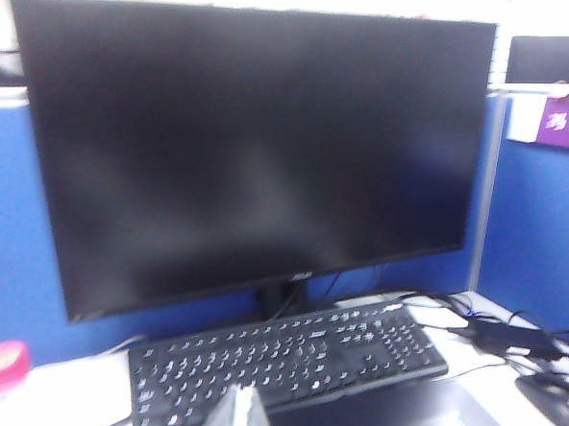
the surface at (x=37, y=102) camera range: 0.44 m
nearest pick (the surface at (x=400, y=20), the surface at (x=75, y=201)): the surface at (x=75, y=201)
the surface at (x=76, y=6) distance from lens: 0.43 m
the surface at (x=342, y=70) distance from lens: 0.56 m
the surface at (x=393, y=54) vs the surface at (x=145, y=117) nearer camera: the surface at (x=145, y=117)
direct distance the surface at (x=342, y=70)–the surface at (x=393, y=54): 0.08 m
